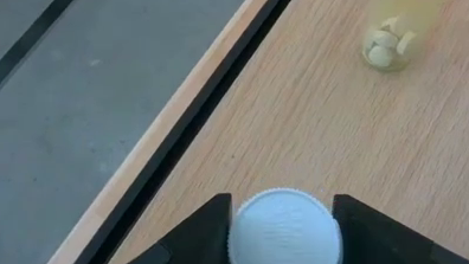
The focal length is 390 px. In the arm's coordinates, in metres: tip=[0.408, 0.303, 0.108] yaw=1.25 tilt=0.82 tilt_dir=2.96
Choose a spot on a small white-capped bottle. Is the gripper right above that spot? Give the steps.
Small white-capped bottle: at (283, 245)
Spot straight below the gripper: (284, 210)
Error right in the picture ≈ 0.001 m
Error up in the picture ≈ -0.013 m
Picture right, in the arm's axes = (cos(yaw), sin(yaw)) = (cos(1.25), sin(1.25)) = (0.315, 0.949)
Picture up, in the arm's axes = (-sin(yaw), cos(yaw)) = (-0.949, 0.315)
Move = error right × picture right + error up × picture up = 0.001 × (0.315, 0.949) + (-0.013) × (-0.949, 0.315) = (0.013, -0.003) m
Target = tip + move = (0.408, 0.303) + (0.013, -0.003) = (0.421, 0.300) m
Distance to move = √(0.013² + (-0.003)²) = 0.013 m
Lined up (within 0.02 m)? 0.013 < 0.02, so yes
